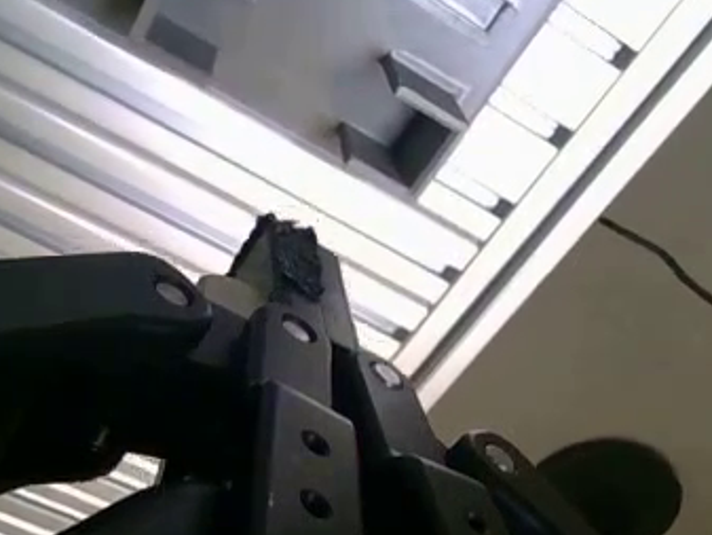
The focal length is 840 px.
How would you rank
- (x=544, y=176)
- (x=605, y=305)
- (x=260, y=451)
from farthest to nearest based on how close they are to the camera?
1. (x=605, y=305)
2. (x=544, y=176)
3. (x=260, y=451)

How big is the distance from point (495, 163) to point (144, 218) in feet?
0.518

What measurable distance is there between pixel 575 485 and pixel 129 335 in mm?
1600

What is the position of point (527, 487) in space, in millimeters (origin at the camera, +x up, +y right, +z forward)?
(-29, 22, 111)

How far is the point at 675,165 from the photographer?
130.1 cm

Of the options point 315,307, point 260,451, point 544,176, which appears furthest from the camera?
point 544,176

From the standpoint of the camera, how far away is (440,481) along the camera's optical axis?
97 millimetres

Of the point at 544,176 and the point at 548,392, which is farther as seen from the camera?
the point at 548,392

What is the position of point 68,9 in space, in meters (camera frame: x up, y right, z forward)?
(0.103, -0.114, 0.326)

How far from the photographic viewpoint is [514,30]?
340 mm

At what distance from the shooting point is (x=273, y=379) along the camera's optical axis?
10.1 centimetres

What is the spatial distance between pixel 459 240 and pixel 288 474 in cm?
31.9

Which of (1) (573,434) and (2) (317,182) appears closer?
(2) (317,182)

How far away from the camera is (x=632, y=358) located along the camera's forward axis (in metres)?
1.476

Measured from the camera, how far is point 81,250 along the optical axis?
0.377 metres

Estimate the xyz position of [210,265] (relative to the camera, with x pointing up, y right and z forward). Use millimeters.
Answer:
(1, -69, 388)

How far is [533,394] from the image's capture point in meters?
1.496

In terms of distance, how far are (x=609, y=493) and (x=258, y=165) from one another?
4.637 feet

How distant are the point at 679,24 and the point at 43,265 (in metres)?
0.322

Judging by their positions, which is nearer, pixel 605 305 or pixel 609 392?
pixel 605 305

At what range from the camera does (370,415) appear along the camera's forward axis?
11.2 centimetres

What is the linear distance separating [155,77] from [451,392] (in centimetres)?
119.7

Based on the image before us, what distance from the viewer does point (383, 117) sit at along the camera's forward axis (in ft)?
1.163
